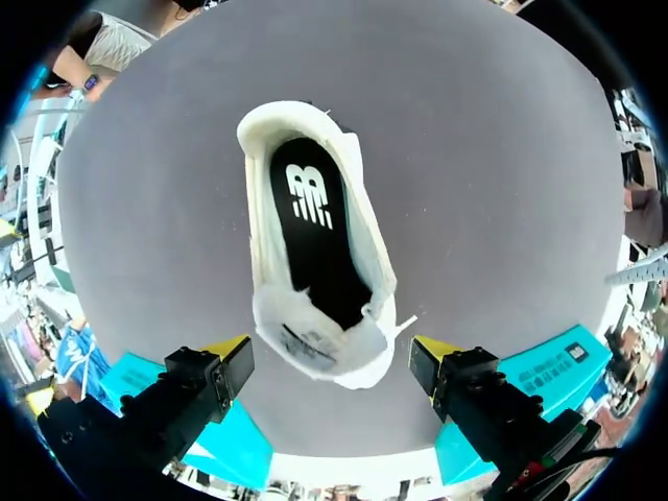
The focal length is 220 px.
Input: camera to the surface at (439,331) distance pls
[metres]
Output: 0.252 metres
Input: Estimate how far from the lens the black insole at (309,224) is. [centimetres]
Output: 18.5 centimetres
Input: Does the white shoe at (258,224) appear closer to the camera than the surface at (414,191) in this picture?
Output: yes
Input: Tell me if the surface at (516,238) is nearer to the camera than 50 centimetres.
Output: yes
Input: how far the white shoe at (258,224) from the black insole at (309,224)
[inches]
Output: 2.0 inches
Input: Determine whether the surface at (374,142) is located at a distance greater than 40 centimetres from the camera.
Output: no
